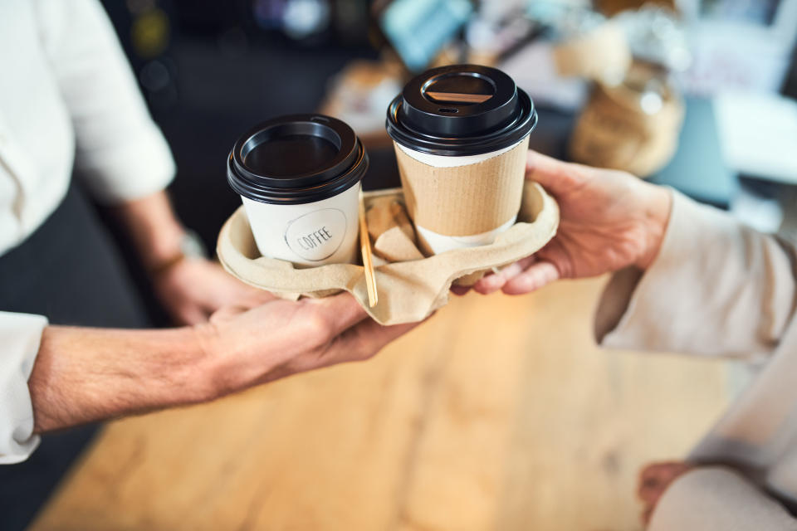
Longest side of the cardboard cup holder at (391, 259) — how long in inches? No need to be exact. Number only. 8
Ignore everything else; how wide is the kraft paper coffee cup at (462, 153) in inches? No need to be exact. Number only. 3
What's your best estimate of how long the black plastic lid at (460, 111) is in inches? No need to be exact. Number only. 3
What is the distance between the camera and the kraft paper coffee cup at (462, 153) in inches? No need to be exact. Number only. 15
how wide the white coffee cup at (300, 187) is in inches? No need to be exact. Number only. 4
